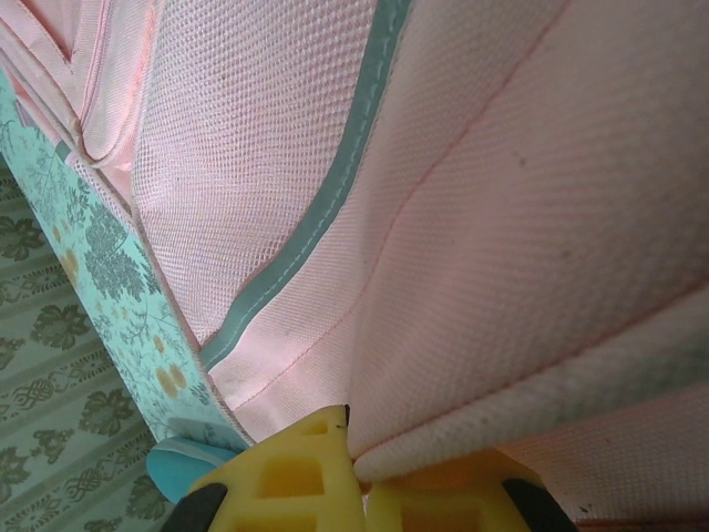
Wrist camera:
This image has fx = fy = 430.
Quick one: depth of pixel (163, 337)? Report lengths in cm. Estimated at 43.7cm.
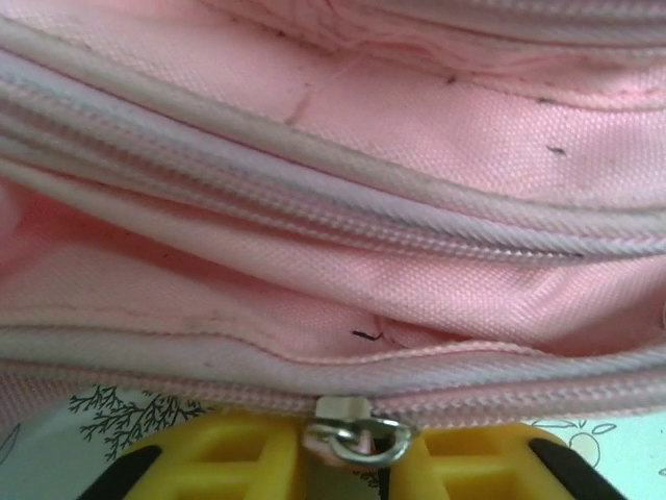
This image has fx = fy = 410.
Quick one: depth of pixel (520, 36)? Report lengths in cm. Estimated at 7.2cm.
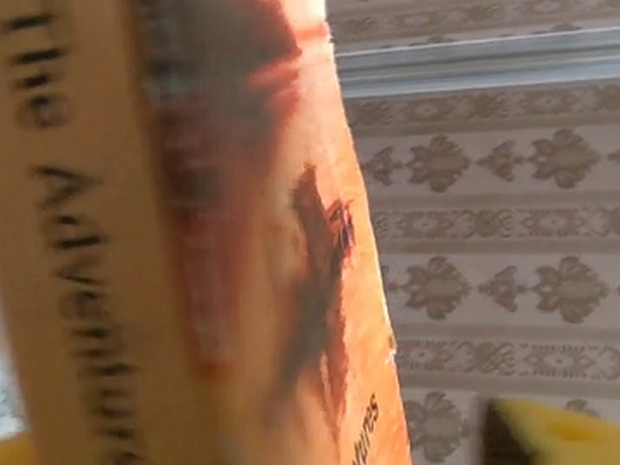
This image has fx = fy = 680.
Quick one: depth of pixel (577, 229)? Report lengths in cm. Estimated at 69.5cm.
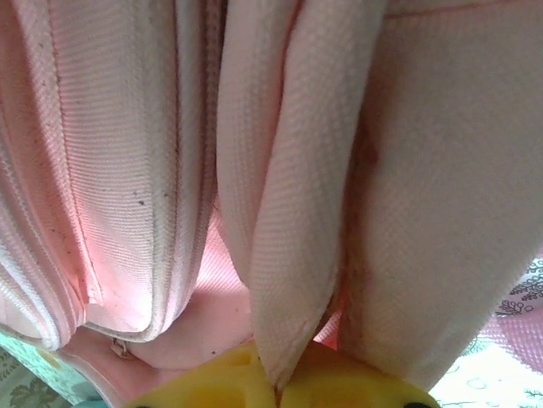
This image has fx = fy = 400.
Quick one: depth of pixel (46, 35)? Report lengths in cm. Estimated at 8.5cm.
